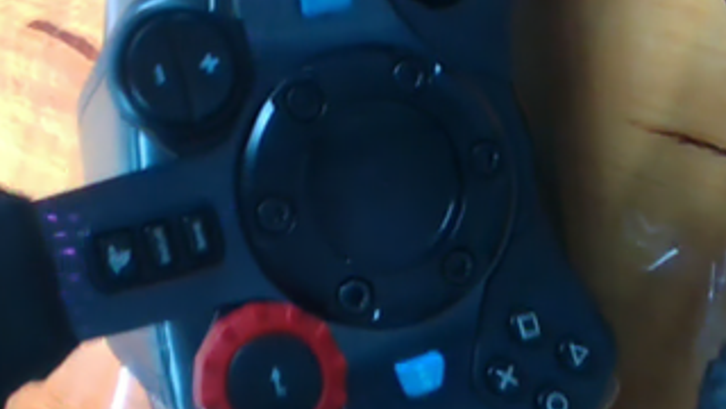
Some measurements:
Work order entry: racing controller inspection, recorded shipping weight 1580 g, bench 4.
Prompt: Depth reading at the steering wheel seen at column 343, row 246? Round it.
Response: 23 centimetres

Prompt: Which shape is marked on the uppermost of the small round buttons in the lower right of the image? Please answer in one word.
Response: Square

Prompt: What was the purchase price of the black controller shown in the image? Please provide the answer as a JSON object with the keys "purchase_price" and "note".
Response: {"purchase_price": null, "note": "The purchase price cannot be determined from the photo."}

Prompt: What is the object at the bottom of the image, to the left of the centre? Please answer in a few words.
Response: A red dial with a black centre.

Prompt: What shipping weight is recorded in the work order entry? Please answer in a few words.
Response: 1580 g

